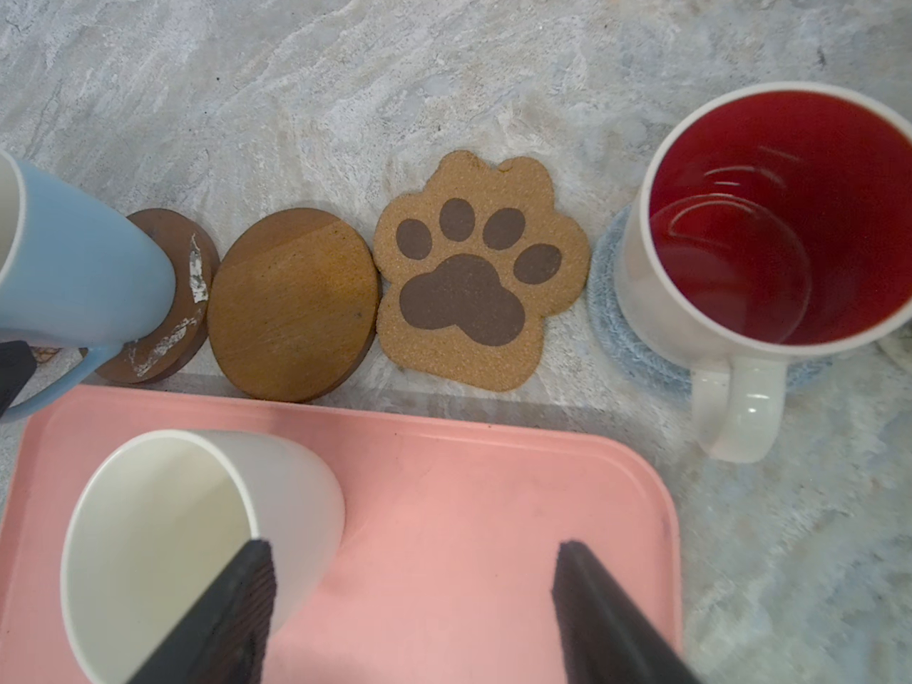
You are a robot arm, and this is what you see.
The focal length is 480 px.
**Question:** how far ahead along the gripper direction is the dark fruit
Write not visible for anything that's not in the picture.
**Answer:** not visible

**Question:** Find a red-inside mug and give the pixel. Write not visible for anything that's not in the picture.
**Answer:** x=793, y=214

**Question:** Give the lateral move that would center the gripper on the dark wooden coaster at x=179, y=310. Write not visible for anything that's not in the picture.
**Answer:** left by 0.141 meters

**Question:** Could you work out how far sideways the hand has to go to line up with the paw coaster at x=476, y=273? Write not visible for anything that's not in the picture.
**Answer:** right by 0.037 meters

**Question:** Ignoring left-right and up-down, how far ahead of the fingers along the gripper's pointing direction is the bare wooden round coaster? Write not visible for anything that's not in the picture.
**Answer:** about 0.185 meters

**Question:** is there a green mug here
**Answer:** nope

